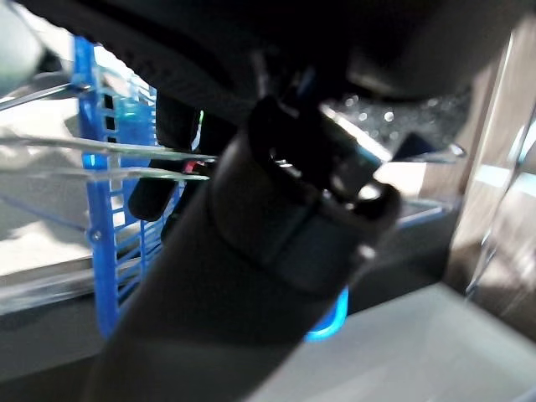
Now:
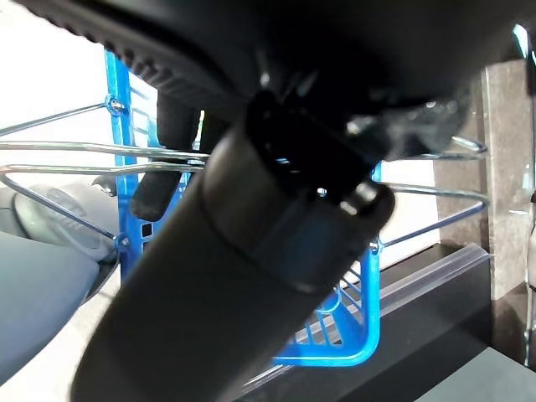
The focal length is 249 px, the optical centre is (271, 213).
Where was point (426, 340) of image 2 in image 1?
[384, 264]
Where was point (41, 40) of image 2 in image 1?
out of view
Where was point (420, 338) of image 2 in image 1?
[379, 261]
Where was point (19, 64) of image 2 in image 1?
out of view
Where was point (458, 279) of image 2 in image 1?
[427, 218]
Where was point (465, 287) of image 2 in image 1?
[430, 228]
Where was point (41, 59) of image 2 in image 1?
out of view
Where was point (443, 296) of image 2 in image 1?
[409, 229]
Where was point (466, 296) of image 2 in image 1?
[428, 236]
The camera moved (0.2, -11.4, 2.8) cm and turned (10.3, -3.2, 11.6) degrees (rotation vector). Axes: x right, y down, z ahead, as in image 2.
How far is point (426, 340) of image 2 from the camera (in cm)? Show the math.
Match in image 1: (384, 264)
Lens distortion: small
With the camera's turn undone = (384, 264) rotated by (-10.3, 3.2, -11.6) degrees = (420, 287)
Parallax in y = 287 - 340 = -53 px
Pixels from centre = 287 - 213 = 74 px
Depth = (focal length * move down - pixels from centre * move ahead) / parallax = (249 * (-11.4) - 74 * 2.8) / (-53) = (-2838.6 - 207.2) / (-53) = -3045.8 / (-53) = 57.5 cm
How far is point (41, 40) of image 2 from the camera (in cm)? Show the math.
Match in image 1: out of view, so can't triangulate
Depth by eye ~ 39.1 cm
